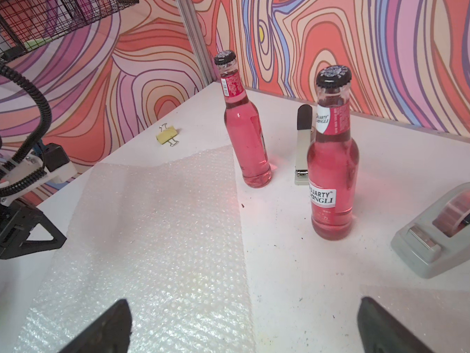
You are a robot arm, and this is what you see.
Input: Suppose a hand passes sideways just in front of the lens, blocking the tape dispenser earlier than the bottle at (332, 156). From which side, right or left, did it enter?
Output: right
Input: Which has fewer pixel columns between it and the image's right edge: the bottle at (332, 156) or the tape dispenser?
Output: the tape dispenser
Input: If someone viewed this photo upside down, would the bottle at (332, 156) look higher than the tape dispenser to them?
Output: no
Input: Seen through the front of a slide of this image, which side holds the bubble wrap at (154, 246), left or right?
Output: left
